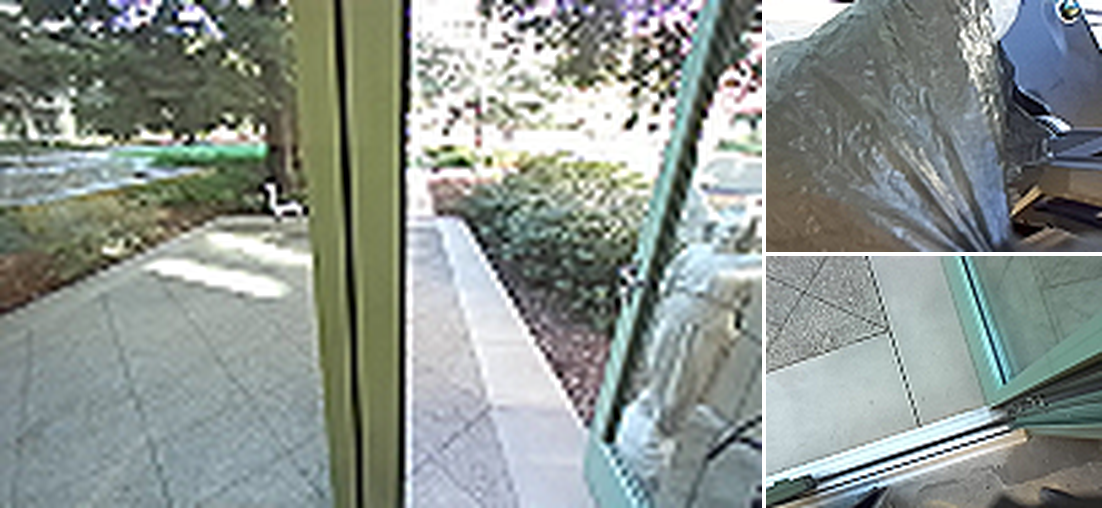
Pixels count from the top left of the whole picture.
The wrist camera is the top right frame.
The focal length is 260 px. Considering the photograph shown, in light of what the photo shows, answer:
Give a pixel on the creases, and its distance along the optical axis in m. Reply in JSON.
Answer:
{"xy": [970, 224], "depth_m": 0.119}

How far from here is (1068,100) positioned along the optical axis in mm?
534

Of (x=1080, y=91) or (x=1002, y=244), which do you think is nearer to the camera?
(x=1002, y=244)

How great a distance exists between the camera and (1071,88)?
54.1 cm

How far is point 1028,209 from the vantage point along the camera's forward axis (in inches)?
10.90

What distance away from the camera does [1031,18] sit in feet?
1.776

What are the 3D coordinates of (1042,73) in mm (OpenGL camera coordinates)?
(213, 103, -527)

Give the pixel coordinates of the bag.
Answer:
(883, 117)

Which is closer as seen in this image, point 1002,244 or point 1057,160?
point 1002,244

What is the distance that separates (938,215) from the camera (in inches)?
4.63

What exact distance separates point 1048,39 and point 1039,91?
0.116m

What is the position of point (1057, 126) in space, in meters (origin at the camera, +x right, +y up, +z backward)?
(0.188, 0.000, -0.411)

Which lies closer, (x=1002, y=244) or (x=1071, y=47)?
(x=1002, y=244)

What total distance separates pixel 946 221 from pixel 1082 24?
606 mm

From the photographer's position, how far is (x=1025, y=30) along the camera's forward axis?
0.533 m

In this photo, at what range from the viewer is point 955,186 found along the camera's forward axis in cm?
12.1

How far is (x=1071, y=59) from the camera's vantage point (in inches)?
21.71

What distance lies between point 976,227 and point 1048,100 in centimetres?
45.9

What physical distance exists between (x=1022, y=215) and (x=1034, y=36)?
38.8 cm
